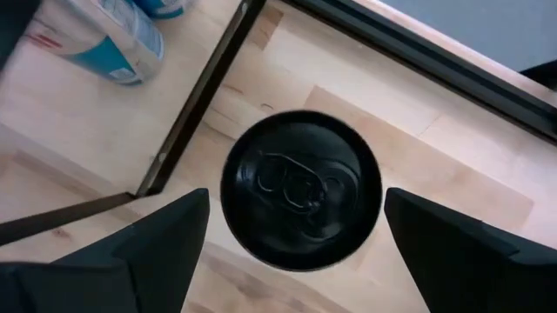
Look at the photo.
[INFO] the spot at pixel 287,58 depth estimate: 252 mm
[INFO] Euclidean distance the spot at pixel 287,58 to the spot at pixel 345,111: 70 mm
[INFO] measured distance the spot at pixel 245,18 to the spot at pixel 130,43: 102 mm
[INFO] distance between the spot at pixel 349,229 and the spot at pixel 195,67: 167 mm
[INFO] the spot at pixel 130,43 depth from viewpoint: 164 mm
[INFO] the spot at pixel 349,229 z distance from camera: 94 mm
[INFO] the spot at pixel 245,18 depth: 231 mm
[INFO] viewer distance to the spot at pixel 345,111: 251 mm
